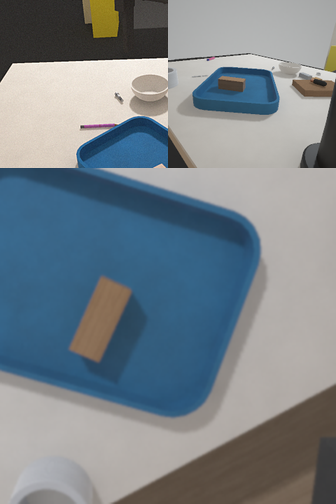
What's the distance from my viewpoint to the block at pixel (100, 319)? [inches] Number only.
13.4
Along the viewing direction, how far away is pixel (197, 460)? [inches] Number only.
34.3
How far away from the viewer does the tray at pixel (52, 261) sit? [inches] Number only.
13.8
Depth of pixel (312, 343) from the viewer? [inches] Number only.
16.7
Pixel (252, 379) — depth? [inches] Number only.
16.7
